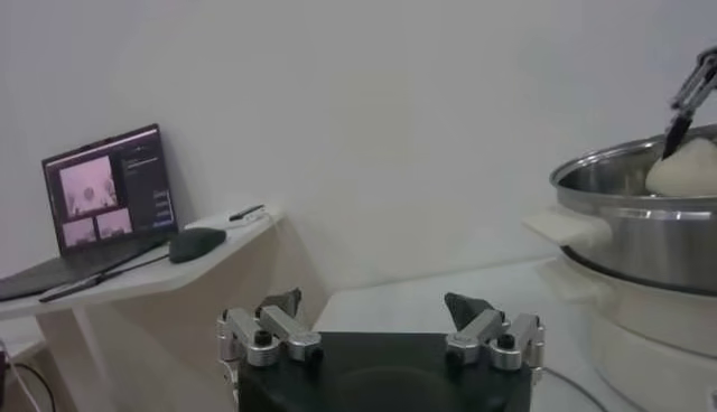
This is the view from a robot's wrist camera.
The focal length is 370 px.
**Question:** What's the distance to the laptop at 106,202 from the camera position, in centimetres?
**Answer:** 86.9 centimeters

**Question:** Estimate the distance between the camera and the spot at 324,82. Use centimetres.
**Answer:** 72.9 centimeters

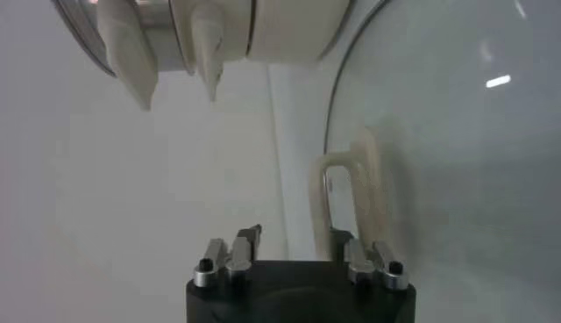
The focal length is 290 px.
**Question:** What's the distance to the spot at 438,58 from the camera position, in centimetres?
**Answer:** 16.9 centimeters

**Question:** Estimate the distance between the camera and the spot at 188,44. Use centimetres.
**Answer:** 22.7 centimeters

